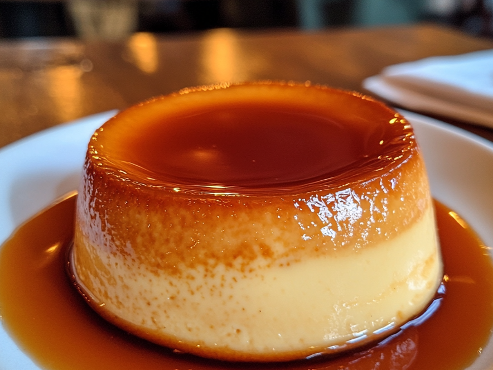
For a 2 in opening, is the dessert narrow enough? Answer yes or no.

no

